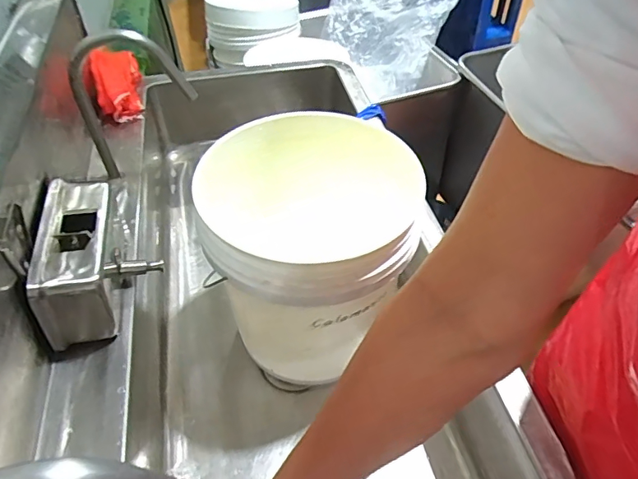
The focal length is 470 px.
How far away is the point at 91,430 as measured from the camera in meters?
0.519

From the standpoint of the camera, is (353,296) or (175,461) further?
(175,461)

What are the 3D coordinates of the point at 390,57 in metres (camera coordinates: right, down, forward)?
(0.243, -0.615, 1.598)

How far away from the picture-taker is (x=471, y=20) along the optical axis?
73.24 inches

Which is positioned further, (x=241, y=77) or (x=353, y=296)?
(x=241, y=77)

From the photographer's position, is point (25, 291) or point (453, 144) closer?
point (25, 291)

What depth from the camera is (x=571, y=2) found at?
0.210 metres

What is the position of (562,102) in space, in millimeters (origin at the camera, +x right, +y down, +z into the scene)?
(112, -63, 218)

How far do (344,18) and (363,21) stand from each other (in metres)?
0.070

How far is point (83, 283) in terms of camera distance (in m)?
0.527

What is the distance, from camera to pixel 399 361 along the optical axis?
1.107 feet

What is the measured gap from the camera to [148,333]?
0.837m

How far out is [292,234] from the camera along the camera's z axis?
2.448 ft

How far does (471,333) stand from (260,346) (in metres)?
0.469

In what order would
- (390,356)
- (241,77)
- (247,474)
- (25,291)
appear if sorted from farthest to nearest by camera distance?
(241,77)
(247,474)
(25,291)
(390,356)

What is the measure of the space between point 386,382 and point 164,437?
49.3 cm

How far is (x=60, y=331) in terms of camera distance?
0.549m

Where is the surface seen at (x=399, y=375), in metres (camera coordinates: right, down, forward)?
(0.058, 0.097, 0.338)

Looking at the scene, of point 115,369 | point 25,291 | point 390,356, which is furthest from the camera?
point 115,369

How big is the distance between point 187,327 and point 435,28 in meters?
1.268

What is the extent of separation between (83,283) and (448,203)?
139.7cm

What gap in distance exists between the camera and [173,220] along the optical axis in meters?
1.035

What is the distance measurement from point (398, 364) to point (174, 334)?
56.6 centimetres
